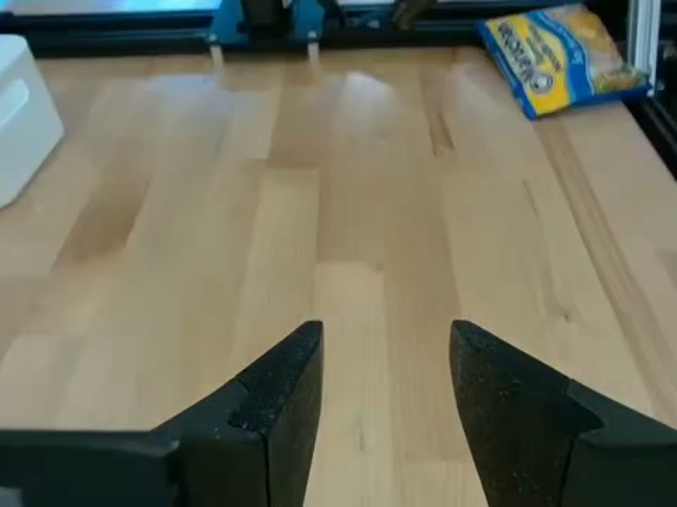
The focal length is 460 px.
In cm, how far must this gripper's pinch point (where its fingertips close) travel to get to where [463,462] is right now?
16.1

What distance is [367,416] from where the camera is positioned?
25.0 cm

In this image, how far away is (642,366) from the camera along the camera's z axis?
0.856 ft

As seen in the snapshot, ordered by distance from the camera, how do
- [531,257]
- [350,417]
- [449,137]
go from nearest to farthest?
[350,417] < [531,257] < [449,137]

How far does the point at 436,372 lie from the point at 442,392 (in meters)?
0.012

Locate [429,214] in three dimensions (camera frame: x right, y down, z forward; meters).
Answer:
(0.069, -0.029, 0.345)

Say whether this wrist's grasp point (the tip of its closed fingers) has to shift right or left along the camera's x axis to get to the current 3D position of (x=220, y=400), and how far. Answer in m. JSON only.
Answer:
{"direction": "left", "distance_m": 0.028}

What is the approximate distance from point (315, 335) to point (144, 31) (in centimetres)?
56.0

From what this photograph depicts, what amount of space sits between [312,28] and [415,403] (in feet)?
1.364

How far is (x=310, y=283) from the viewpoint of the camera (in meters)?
0.309

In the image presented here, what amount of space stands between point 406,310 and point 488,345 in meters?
0.203

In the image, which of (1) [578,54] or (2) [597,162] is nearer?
(2) [597,162]

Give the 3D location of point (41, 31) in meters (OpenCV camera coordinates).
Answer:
(-0.353, -0.264, 0.543)

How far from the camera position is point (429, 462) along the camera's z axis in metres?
0.233

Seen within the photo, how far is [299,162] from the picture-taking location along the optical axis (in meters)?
0.391

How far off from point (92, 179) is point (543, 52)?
0.427m

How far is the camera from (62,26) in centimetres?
54.7

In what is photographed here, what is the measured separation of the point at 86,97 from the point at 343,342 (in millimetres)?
391

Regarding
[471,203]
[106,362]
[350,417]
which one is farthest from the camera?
[471,203]

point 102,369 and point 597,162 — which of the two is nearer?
point 102,369

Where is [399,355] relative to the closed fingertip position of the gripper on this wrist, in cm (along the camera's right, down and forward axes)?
(2.6, 4.1, 16.3)

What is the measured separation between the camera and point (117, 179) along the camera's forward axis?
0.388 m

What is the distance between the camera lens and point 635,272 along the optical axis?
304mm

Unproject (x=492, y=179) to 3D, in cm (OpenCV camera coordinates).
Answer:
(12.5, -6.0, 36.8)

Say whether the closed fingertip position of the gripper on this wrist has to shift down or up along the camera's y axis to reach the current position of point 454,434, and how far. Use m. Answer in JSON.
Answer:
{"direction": "down", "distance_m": 0.077}

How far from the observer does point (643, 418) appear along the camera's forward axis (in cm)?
6.2

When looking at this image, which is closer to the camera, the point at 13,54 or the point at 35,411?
the point at 35,411
